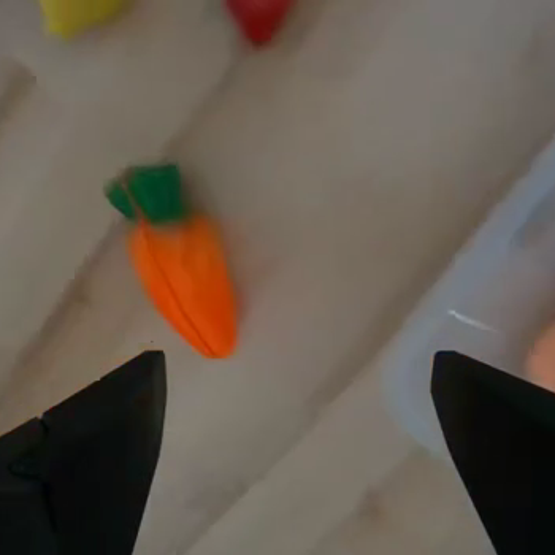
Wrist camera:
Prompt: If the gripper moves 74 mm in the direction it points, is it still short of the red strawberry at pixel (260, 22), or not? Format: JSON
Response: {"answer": true}

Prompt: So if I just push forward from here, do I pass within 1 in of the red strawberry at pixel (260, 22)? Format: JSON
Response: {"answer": false}

